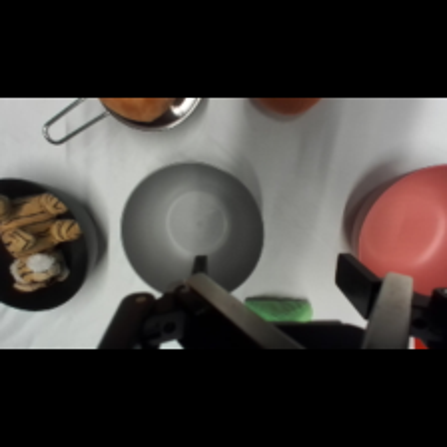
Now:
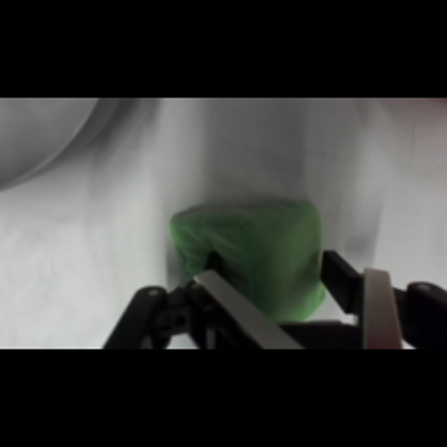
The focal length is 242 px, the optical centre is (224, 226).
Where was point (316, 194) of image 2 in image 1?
[310, 296]
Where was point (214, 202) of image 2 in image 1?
[265, 293]
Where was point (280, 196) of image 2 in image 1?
[294, 294]
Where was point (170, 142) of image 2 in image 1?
hidden
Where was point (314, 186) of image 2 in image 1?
[310, 292]
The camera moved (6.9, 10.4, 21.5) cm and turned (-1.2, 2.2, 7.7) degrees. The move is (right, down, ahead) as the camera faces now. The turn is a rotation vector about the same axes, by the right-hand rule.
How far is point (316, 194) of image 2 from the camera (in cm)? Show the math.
Same point in image 1: (310, 296)
Lens distortion: small
With the camera's turn undone = (310, 296) rotated by (1.2, -2.2, -7.7) degrees = (307, 278)
Disparity in y = 278 − 194 = 84 px
Pixels from centre = 278 − 226 = 52 px
Depth = (focal length × move down − pixels from centre × move ahead) / disparity = (242 × 10.4 − 52 × 21.5) / 84 = (2516.8 − 1118) / 84 = 1398.8 / 84 = 16.7 cm
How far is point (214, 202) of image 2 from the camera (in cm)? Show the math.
Same point in image 1: (265, 293)
Lens distortion: small
With the camera's turn undone = (265, 293) rotated by (1.2, -2.2, -7.7) degrees = (263, 282)
Disparity in y = 282 − 202 = 80 px
Pixels from centre = 282 − 226 = 56 px
Depth = (focal length × move down − pixels from centre × move ahead) / disparity = (242 × 10.4 − 56 × 21.5) / 80 = (2516.8 − 1204) / 80 = 1312.8 / 80 = 16.4 cm
